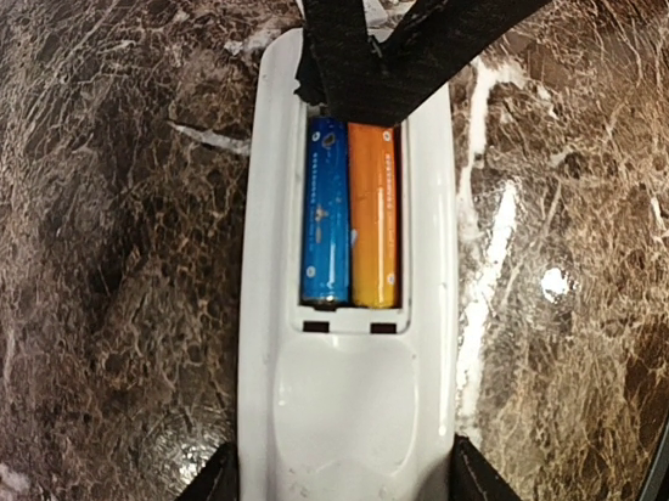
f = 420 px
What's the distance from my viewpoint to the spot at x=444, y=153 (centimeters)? 9.2 centimeters.
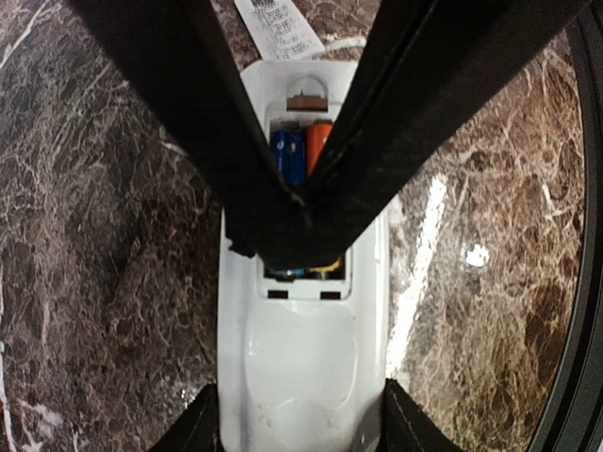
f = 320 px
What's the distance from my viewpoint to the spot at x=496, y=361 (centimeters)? 9.6 centimeters.
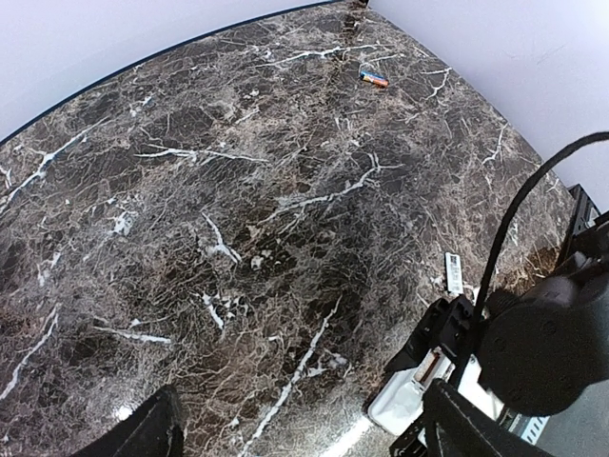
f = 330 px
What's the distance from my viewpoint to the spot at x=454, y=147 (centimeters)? 49.3 centimeters.
